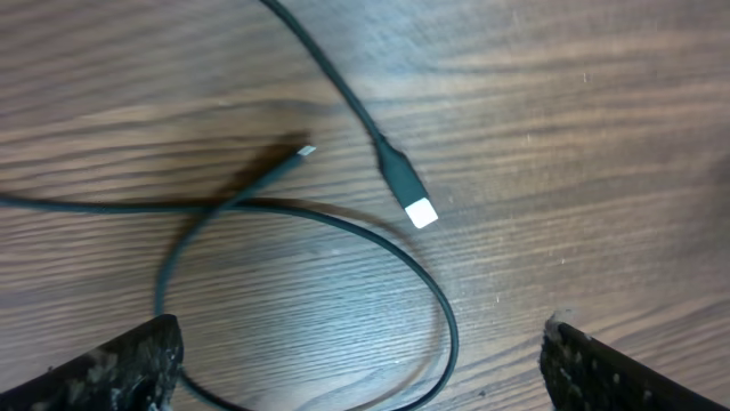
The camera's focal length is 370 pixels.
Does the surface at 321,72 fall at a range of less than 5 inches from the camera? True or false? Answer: false
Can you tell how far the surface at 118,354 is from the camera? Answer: 2.8 inches
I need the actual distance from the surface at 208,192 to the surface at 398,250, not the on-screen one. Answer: 3.9 inches
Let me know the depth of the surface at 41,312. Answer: 7.1 inches
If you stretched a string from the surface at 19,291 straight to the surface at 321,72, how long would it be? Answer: 7.0 inches
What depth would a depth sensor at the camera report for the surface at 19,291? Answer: 7.0 inches
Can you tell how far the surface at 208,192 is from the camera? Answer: 6.9 inches
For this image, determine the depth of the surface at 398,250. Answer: 7.7 inches
